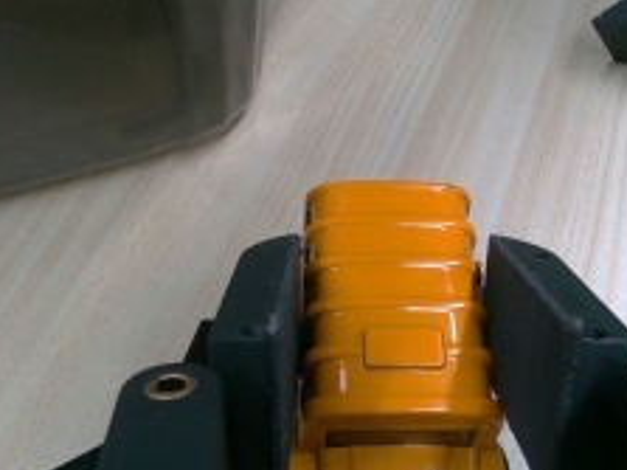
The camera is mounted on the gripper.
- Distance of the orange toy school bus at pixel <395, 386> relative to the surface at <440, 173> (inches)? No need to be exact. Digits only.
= 4
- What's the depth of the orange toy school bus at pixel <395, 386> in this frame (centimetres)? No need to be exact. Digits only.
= 8
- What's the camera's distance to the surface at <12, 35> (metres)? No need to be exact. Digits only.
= 0.11
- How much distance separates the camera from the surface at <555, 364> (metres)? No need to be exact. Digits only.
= 0.07
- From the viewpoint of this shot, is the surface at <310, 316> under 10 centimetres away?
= Yes
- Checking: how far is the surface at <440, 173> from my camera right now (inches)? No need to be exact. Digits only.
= 6
